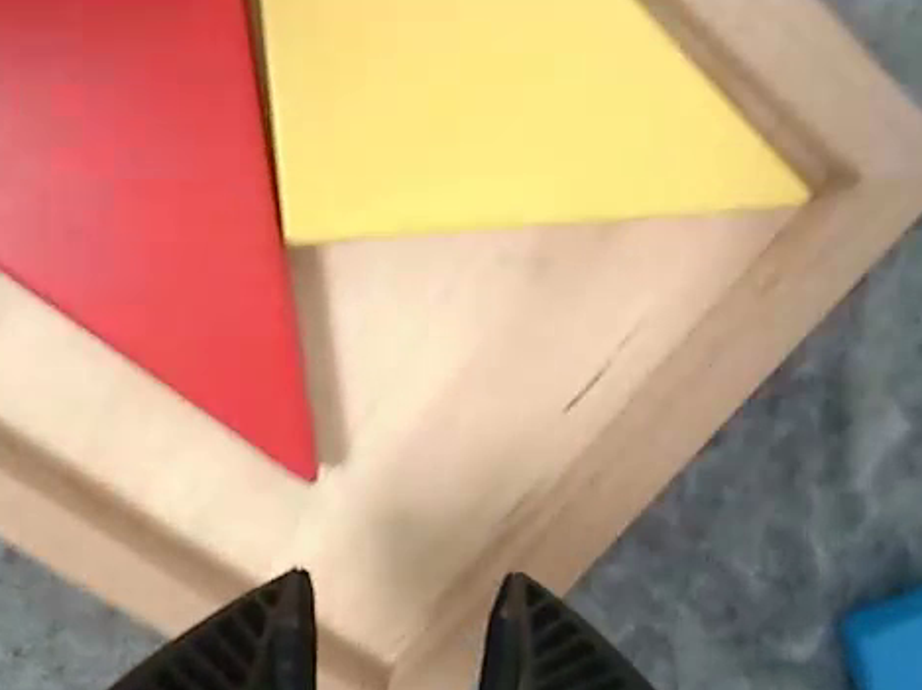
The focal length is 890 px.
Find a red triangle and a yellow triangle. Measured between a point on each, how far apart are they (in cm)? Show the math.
Red triangle: pixel (113, 187), depth ≈ 12.6 cm
Yellow triangle: pixel (504, 99), depth ≈ 12.4 cm
Difference across the image ≈ 5.6 cm
Depth difference = 12.6 − 12.4 = 0.2 cm
Total distance = √(difference across the image² + depth difference²) = √(5.6² + 0.2²) = 5.6 cm
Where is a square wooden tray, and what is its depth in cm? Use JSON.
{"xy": [838, 209], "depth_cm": 13.1}
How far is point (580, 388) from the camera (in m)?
0.141
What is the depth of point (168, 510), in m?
0.146
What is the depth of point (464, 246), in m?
0.133
